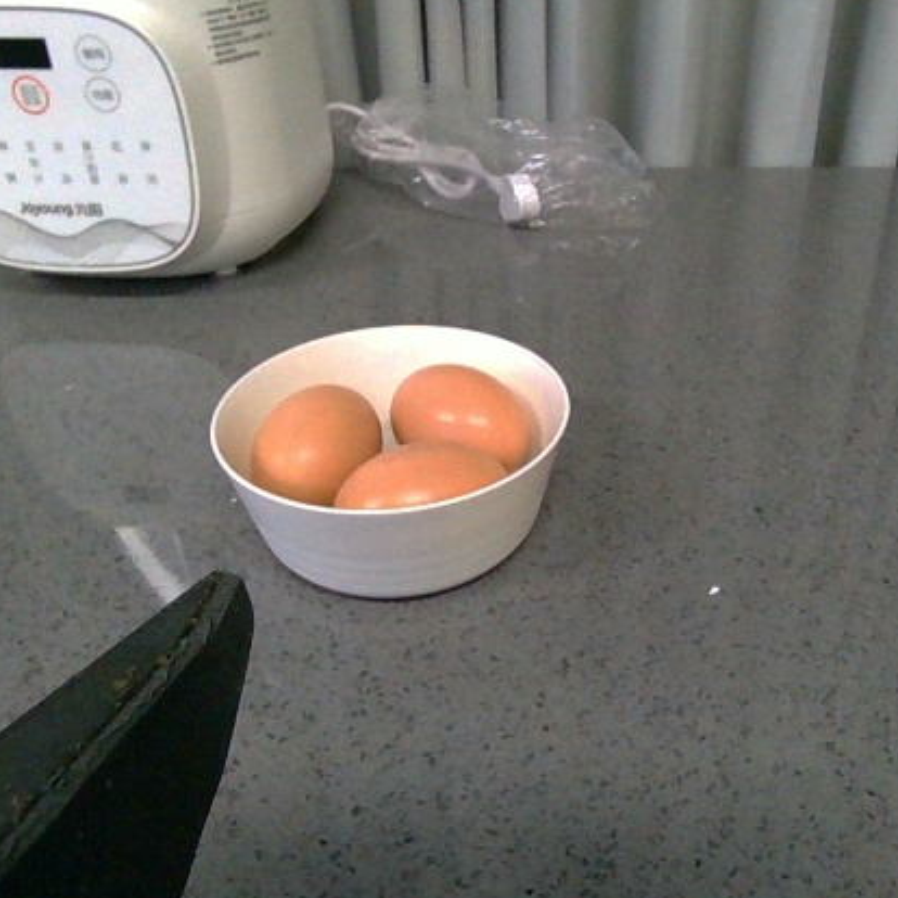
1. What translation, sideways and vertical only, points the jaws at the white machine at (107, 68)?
0.200 m left, then 0.005 m up.
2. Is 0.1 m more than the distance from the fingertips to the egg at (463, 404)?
Nope.
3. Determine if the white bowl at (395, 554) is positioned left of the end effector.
Yep.
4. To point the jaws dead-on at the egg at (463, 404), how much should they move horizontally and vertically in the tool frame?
0.027 m left, then 0.079 m down.
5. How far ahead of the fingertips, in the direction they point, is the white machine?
Around 0.348 m.
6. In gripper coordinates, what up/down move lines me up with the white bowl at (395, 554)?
0.092 m down.
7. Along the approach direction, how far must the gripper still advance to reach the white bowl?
Around 0.117 m.
